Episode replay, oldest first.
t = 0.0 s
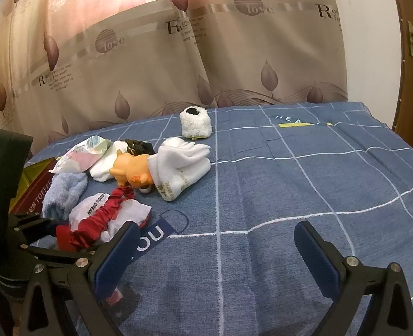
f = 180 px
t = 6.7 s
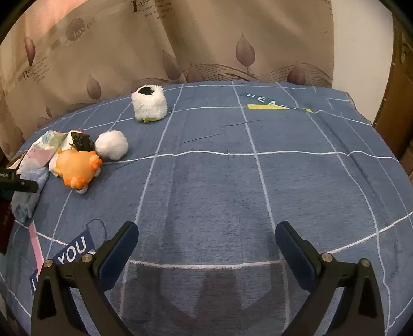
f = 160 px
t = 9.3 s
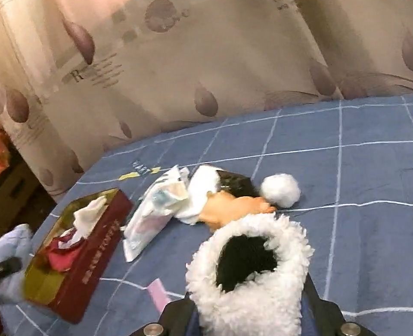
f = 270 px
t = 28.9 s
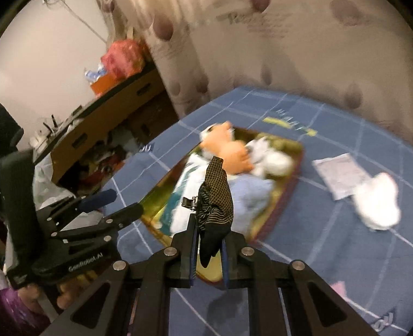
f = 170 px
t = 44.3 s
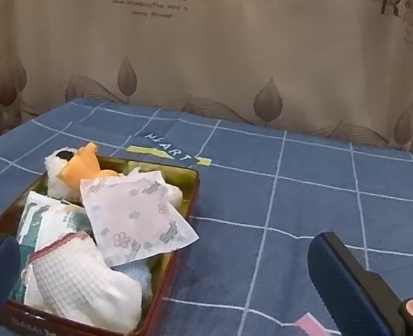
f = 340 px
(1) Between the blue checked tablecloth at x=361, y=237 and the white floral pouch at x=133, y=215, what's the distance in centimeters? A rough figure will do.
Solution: about 27 cm
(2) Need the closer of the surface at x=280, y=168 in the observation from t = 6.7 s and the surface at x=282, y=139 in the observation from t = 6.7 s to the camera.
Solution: the surface at x=280, y=168 in the observation from t = 6.7 s
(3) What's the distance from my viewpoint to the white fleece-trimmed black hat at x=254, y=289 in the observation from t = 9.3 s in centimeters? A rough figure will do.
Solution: about 10 cm
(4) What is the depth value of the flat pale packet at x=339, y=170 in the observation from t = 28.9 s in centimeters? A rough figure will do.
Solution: about 20 cm
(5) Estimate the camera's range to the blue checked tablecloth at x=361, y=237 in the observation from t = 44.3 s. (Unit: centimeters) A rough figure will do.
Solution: about 38 cm
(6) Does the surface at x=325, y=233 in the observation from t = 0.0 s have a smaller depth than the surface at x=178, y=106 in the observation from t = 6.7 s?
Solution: yes
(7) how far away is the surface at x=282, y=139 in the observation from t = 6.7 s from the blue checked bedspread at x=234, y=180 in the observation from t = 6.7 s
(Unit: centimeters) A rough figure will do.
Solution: about 10 cm
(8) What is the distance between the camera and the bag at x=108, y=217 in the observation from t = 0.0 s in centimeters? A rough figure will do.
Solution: about 17 cm
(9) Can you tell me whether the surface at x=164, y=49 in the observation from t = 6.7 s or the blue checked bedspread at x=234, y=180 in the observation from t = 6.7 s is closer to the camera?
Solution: the blue checked bedspread at x=234, y=180 in the observation from t = 6.7 s
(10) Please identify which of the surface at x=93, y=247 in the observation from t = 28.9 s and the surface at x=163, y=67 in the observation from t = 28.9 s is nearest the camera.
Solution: the surface at x=93, y=247 in the observation from t = 28.9 s
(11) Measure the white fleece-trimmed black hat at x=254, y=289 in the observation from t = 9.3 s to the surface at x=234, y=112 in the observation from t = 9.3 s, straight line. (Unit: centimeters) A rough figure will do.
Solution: about 52 cm
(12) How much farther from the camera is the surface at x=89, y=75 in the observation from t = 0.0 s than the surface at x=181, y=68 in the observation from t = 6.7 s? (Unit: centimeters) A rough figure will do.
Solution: 8 cm
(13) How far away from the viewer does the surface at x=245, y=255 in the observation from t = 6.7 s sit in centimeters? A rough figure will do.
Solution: about 11 cm
